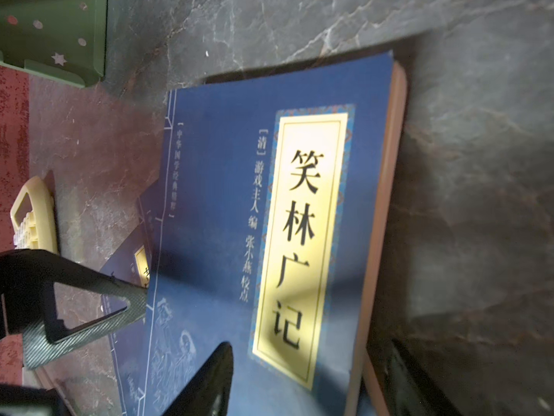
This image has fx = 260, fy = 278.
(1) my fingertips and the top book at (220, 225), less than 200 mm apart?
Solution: yes
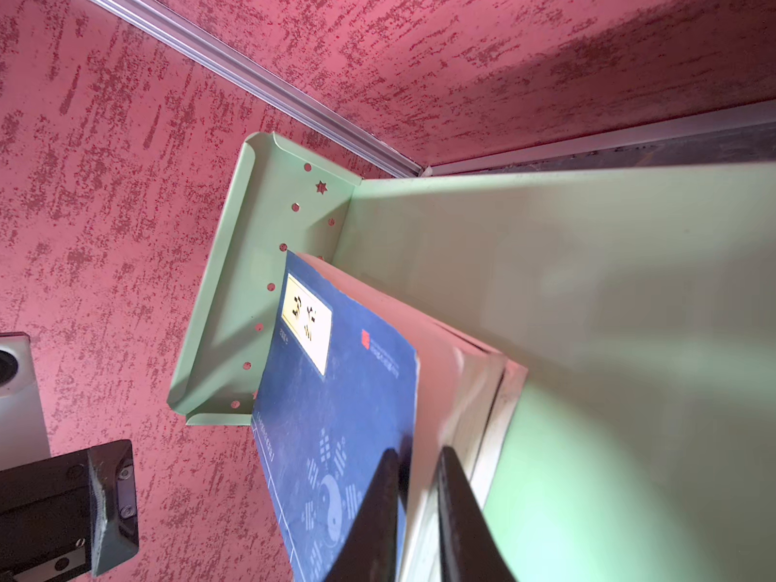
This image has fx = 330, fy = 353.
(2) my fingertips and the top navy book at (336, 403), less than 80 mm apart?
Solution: yes
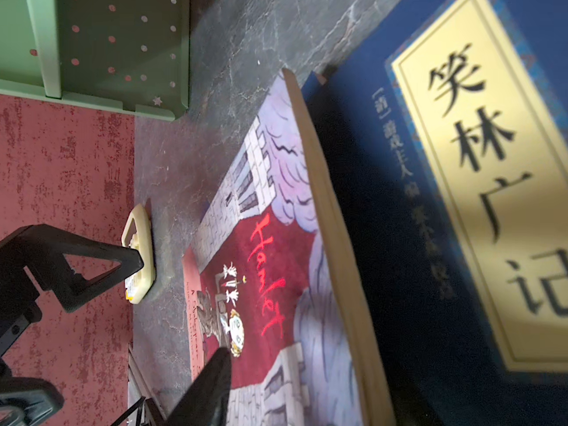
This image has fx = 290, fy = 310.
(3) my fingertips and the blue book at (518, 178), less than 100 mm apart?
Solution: yes
